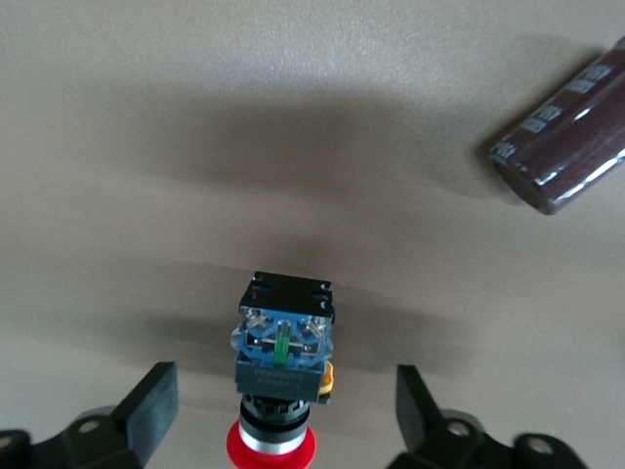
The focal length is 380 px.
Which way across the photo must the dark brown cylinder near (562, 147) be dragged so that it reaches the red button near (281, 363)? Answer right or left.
Left.
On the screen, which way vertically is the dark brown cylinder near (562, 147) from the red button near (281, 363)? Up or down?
Up.
